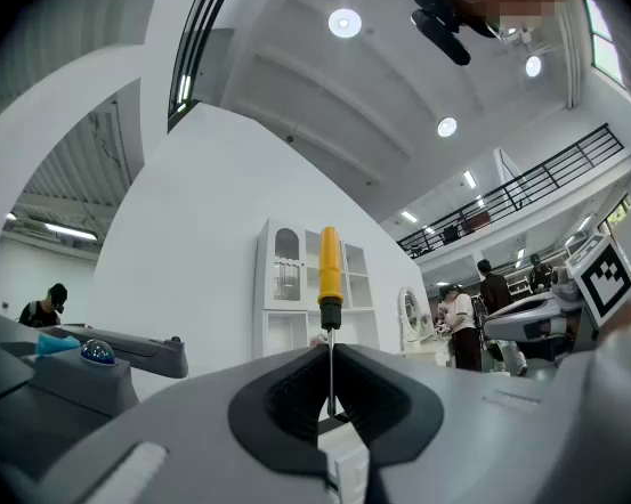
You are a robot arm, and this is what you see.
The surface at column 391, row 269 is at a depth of 226.3cm.
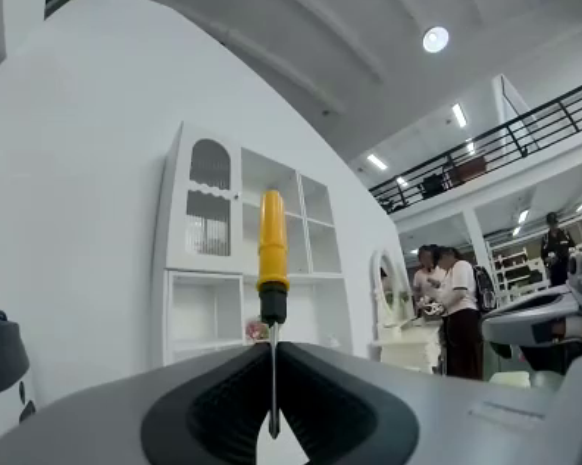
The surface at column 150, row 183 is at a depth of 89.4cm.
